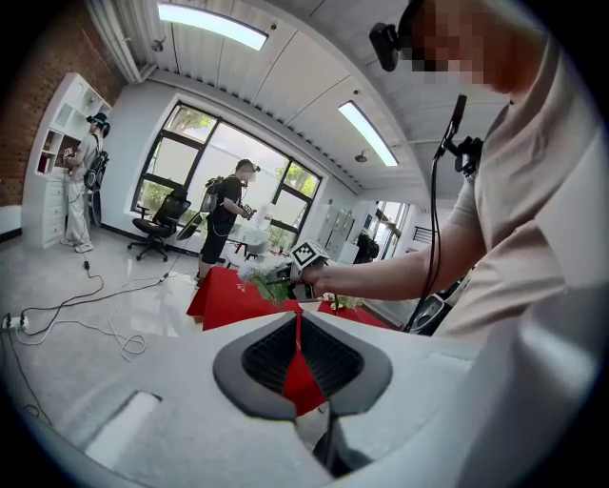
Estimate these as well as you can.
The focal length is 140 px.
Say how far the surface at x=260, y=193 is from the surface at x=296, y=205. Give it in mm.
927 millimeters.
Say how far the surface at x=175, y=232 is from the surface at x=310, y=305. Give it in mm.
2427 millimeters.
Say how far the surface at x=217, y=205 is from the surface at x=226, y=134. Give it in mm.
2013 millimeters.
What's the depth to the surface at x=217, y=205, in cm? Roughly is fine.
141 centimeters.
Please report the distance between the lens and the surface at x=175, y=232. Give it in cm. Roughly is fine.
184 centimeters.
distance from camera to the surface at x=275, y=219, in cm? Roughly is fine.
330 centimeters.
